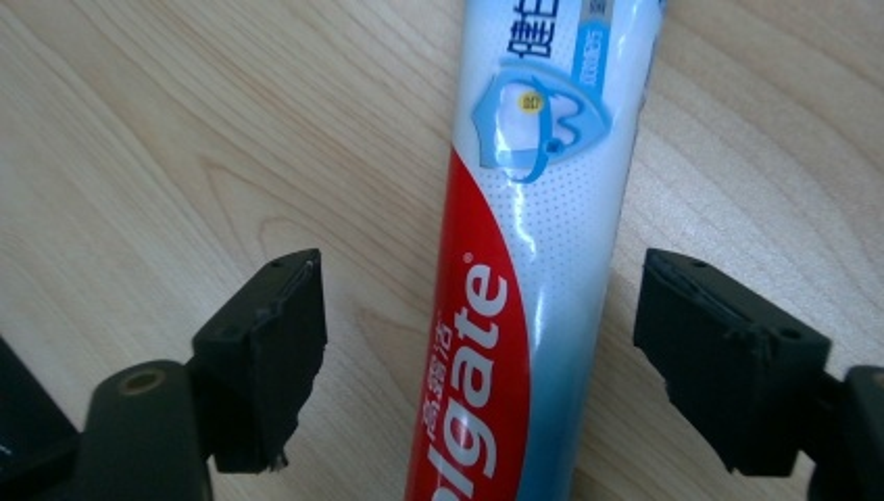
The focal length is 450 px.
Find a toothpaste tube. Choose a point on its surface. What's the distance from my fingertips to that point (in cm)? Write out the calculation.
Where the fingertips would meet: at (476, 285), depth ≈ 11.2 cm
Toothpaste tube: at (522, 259), depth ≈ 10.0 cm
Ahead = object depth - fingertip depth = 10.0 - 11.2 = -1.2 cm
Right of the fingertips ≈ 0.9 cm
Down from the fingertips ≈ -0.6 cm
Total distance = √(ahead² + right² + down²) = √((-1.2)² + 0.9² + (-0.6)²) = 1.6 cm
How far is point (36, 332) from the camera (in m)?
0.163
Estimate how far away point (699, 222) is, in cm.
12.0
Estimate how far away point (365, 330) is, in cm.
13.8
